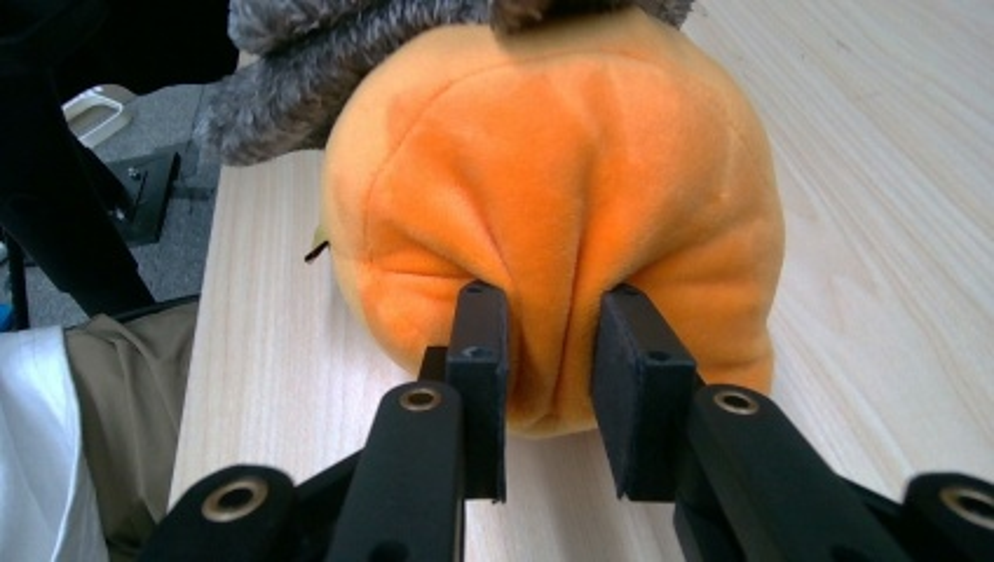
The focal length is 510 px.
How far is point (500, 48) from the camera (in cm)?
8.7
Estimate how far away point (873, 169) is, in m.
0.227
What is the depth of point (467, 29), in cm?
9.3
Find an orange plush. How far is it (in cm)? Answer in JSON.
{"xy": [549, 169], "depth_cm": 8.3}
